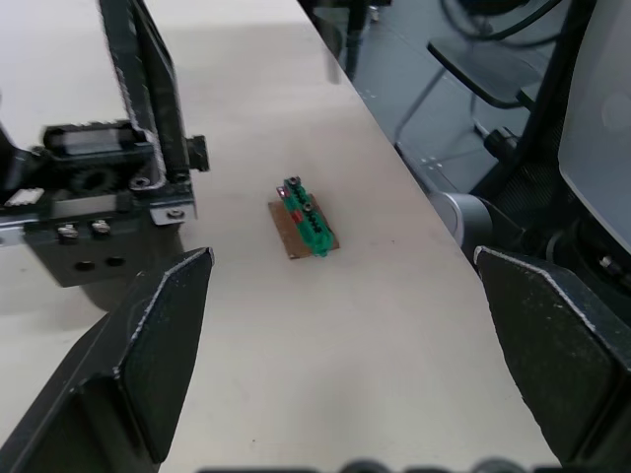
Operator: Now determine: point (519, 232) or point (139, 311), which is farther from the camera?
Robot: point (519, 232)
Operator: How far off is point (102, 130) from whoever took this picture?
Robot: 14.8cm
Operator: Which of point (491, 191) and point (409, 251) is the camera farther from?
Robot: point (491, 191)
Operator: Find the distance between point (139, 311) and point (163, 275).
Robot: 1.1cm
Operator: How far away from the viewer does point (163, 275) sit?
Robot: 7.7cm
